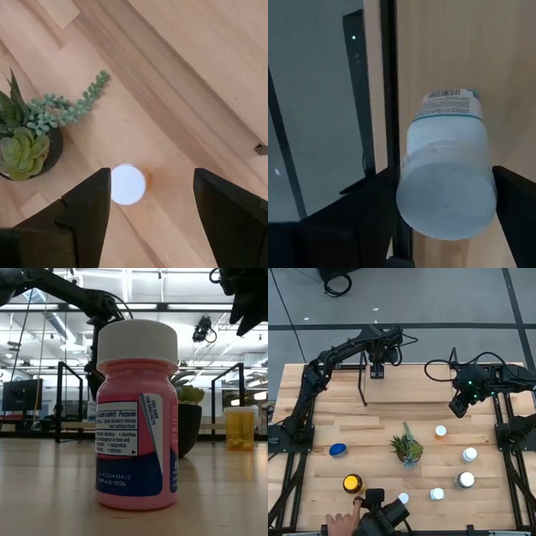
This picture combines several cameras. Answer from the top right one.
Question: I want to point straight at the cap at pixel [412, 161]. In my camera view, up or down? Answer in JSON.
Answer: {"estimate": "up"}

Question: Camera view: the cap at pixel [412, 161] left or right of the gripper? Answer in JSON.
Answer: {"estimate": "left"}

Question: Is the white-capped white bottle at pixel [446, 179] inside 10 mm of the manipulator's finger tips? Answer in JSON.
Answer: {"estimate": false}

